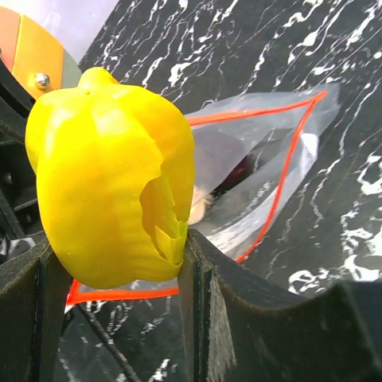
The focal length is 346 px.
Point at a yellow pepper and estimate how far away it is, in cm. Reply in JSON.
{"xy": [105, 166], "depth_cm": 9.6}
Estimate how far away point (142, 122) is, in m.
0.10
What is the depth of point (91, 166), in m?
0.10
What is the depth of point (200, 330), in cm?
9.1
